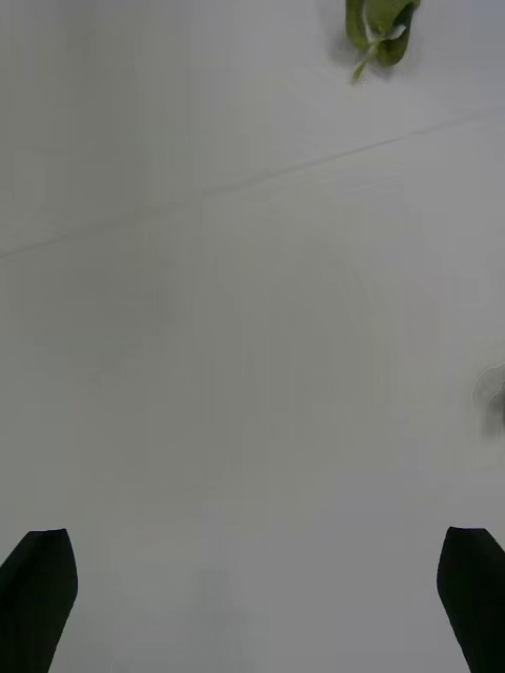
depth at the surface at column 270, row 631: 27 cm
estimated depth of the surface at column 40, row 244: 31 cm
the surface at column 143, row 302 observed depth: 30 cm
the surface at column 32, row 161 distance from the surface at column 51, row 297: 11 cm
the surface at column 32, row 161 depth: 31 cm
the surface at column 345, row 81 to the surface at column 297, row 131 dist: 6 cm
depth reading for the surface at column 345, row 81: 31 cm
